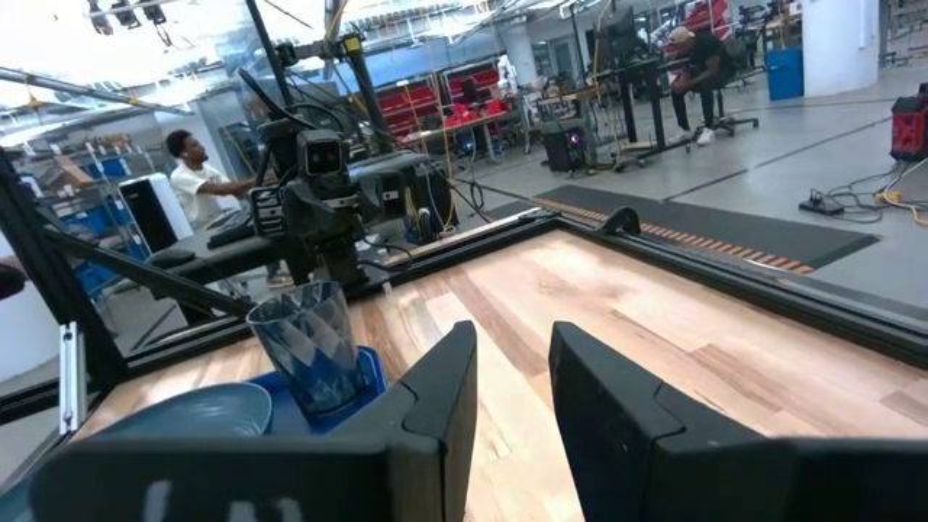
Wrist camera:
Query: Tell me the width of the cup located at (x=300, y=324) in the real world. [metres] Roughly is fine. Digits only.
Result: 0.07
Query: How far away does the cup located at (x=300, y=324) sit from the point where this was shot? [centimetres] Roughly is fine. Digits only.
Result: 41
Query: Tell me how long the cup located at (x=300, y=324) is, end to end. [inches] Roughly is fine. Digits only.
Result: 5
